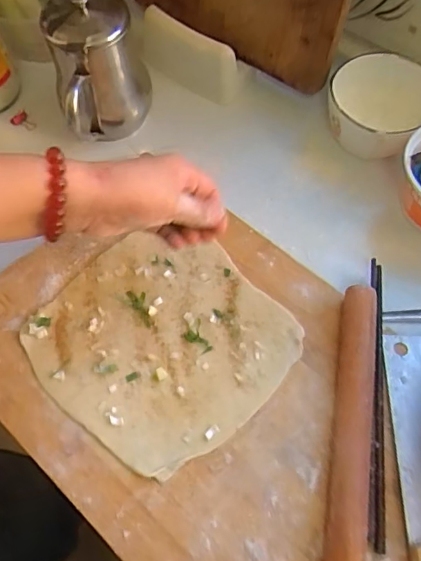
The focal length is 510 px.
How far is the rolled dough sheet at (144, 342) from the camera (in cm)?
46.6
